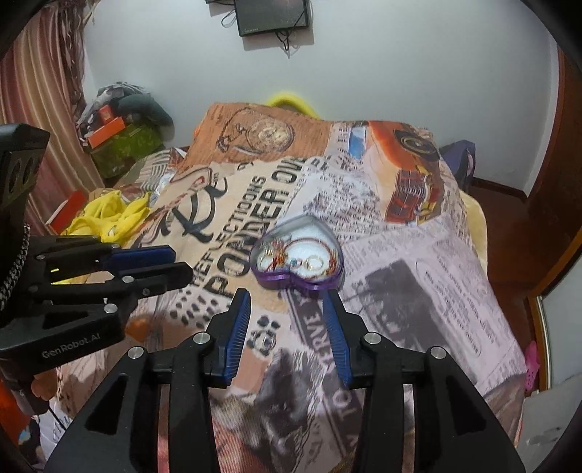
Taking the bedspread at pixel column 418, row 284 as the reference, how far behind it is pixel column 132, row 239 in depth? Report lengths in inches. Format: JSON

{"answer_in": 5.9}

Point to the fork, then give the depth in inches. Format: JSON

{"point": null, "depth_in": null}

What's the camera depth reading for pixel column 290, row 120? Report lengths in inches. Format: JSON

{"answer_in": 24.8}

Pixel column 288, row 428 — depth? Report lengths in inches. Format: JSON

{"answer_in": 5.2}

